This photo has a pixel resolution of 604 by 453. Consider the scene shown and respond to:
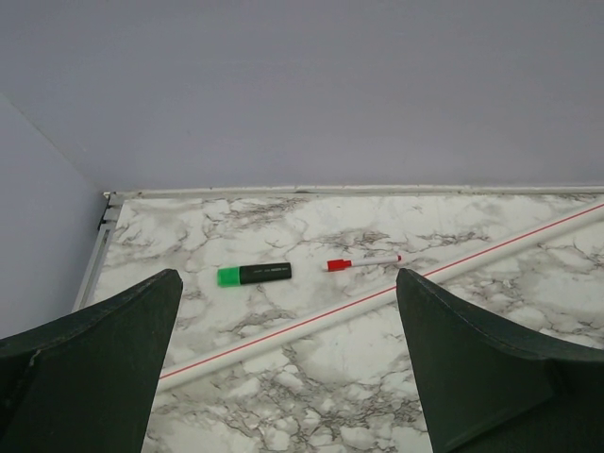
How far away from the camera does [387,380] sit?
0.45 m

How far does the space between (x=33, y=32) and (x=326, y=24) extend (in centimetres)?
31.4

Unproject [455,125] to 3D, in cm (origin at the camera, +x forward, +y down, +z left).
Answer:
(48.3, -13.9, -19.7)

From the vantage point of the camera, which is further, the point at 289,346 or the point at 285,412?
the point at 289,346

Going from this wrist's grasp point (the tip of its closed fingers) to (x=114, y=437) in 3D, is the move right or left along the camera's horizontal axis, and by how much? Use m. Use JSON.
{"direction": "left", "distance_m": 0.044}

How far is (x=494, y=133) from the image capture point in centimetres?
49.1

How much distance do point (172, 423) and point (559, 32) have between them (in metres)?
0.61

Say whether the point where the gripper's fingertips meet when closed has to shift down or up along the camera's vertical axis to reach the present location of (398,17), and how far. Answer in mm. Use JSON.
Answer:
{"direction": "up", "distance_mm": 232}

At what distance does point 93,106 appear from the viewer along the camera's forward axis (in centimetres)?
48.2

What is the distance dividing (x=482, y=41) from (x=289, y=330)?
1.323ft

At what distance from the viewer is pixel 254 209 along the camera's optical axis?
23.29 inches

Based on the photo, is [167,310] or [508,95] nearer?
[167,310]

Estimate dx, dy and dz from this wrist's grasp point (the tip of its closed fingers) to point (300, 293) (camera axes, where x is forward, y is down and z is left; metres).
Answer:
(0.366, 0.068, 0.000)

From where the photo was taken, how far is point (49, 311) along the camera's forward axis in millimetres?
535

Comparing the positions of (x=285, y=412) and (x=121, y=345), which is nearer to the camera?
(x=121, y=345)

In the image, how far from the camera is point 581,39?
1.222ft

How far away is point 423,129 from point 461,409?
457 mm

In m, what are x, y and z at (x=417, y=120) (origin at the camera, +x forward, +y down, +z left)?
(0.478, -0.144, -0.146)

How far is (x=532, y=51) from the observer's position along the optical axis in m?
0.39

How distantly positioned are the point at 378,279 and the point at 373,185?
161 mm

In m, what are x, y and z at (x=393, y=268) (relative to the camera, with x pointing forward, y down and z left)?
(0.523, 0.052, -0.124)

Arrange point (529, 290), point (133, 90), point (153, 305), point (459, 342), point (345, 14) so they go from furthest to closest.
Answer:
1. point (529, 290)
2. point (133, 90)
3. point (345, 14)
4. point (153, 305)
5. point (459, 342)

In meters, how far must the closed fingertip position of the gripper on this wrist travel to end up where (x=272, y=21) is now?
0.33

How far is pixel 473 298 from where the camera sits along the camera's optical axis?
1.614ft

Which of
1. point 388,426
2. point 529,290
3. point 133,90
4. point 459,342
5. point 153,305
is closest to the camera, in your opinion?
point 459,342

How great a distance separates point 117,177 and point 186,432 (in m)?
0.41

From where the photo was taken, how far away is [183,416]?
1.480 feet
